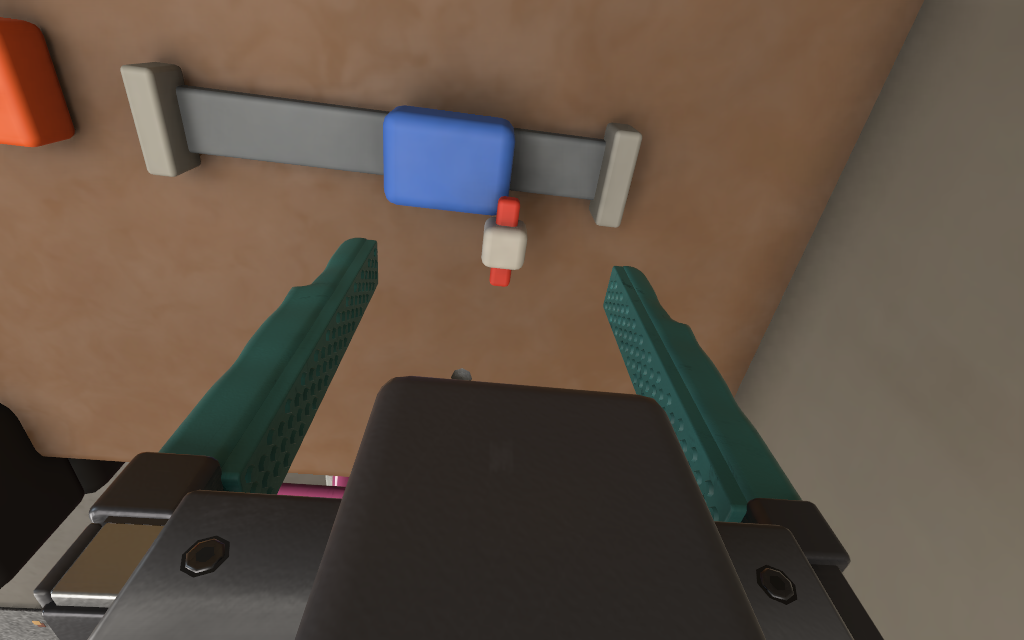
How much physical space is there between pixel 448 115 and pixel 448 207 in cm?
4.8

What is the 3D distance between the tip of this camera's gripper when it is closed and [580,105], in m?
0.166

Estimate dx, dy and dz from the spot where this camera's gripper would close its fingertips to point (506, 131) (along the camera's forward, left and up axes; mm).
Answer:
(80, -3, 82)

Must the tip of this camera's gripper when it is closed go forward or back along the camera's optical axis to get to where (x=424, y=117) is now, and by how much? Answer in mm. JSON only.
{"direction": "forward", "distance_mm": 76}

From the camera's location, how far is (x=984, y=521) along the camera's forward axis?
204mm

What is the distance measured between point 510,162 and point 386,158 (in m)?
0.066

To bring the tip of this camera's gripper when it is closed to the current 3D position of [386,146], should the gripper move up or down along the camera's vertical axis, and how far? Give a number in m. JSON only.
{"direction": "up", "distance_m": 0.075}

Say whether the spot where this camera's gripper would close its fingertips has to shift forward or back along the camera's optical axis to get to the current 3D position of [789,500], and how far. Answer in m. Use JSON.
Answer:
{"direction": "back", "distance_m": 0.086}

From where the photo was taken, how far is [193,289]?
0.341 meters

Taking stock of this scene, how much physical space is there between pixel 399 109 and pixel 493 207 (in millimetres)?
70

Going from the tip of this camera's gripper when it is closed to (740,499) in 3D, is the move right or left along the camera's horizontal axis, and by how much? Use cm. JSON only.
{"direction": "right", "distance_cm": 4.6}

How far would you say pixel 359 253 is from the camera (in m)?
0.149

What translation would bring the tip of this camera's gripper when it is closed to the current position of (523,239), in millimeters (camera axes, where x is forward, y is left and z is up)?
(87, -12, 27)

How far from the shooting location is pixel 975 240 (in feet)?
0.719

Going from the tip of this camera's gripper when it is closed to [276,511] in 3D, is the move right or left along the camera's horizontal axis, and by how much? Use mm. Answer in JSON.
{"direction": "left", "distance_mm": 23}

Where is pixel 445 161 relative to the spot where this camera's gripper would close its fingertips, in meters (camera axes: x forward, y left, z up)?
(0.084, 0.029, 0.068)

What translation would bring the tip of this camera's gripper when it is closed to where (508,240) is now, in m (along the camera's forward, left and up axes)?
(0.087, -0.004, 0.026)

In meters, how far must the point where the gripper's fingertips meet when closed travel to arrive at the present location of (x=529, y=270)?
0.172

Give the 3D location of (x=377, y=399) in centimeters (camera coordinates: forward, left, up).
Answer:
(4.8, 1.4, -0.8)

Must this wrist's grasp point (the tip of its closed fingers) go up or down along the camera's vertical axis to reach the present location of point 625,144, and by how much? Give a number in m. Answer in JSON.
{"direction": "up", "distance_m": 0.082}
